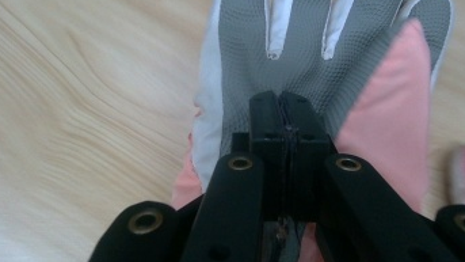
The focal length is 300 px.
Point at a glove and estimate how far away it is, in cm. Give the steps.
Position in the image: (350, 53)
Edge pixels: (201, 61), (429, 95)
Size in pixels = √((429 − 201)² + (95 − 61)²) = 231 px
True size ≈ 9.8 cm
Depth = focal length × true size ÷ size in pixels = 300 × 9.8 ÷ 231 = 12.7 cm
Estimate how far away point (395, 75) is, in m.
0.114
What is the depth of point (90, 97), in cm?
16.7
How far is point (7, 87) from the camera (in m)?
0.166
